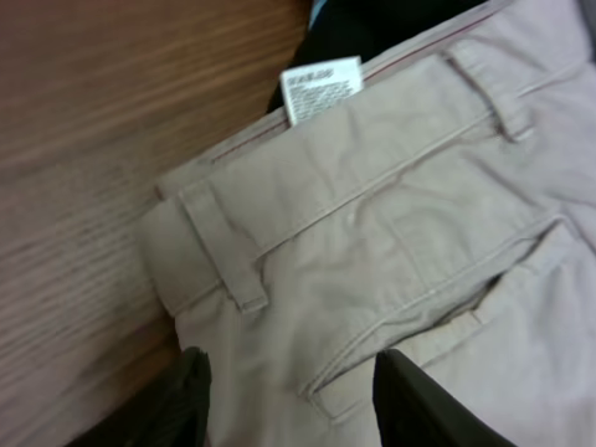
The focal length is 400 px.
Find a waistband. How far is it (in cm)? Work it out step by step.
Position in the image: (246, 206)
Edges: (157, 287), (492, 70)
Size in the image = √((492 - 157)² + (287 - 70)²) = 399 px
Real size ≈ 17.9 cm
Distance from the camera = focal length · real size / size in the image = 400 · 17.9 / 399 = 17.9 cm
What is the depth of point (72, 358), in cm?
17.3
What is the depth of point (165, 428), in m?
0.066
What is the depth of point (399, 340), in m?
0.181
